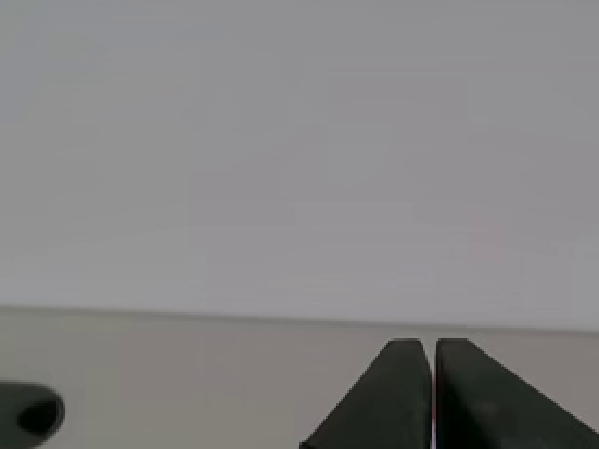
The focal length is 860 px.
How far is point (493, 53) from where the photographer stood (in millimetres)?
497

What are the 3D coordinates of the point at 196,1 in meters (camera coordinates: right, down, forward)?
(-0.058, -0.127, 0.489)

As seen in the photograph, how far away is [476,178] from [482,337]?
0.387 ft

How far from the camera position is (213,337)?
0.582 m

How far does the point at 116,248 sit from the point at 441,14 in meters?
0.257

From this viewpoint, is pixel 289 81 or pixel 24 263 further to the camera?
pixel 24 263

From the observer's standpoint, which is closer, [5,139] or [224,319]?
[5,139]

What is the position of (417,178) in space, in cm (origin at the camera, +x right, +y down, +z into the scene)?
(7.5, -2.8, 53.7)

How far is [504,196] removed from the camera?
540 mm

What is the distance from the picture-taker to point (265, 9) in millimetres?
490

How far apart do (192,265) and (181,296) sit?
0.027 meters

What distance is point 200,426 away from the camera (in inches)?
20.01

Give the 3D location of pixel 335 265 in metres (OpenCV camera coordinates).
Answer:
(0.024, 0.028, 0.569)

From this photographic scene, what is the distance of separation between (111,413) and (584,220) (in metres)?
0.321

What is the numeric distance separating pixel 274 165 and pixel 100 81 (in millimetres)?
116

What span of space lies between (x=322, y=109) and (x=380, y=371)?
1.433ft

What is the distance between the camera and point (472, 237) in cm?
55.4

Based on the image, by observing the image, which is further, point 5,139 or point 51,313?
point 51,313

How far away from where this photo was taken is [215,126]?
1.732 ft

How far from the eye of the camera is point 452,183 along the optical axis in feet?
1.762

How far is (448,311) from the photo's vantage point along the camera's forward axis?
58.1cm
